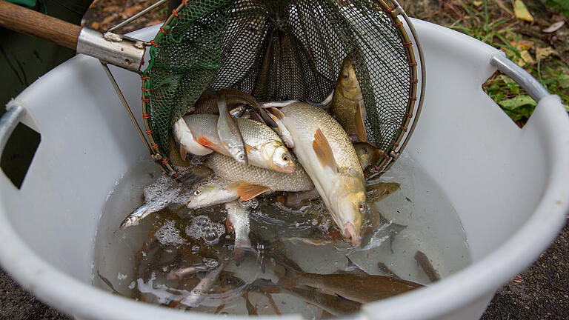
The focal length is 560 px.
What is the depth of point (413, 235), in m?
1.04
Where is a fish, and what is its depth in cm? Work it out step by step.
Location: (350, 285)
Opposite edges: (278, 279), (421, 287)
Apparent size = sqrt((421 - 278)^2 + (287 - 279)^2) = 143 px
True size ≈ 22.4 cm
Distance = focal length * true size / apparent size = 560 * 22.4 / 143 = 87.7 cm
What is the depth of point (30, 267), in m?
0.63
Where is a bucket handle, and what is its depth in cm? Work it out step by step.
Location: (519, 76)
Opposite edges: (493, 56), (544, 96)
Apparent size = sqrt((544 - 493)^2 + (96 - 56)^2) = 65 px
True size ≈ 9.8 cm
Distance = focal length * true size / apparent size = 560 * 9.8 / 65 = 84.4 cm
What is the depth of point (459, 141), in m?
1.04
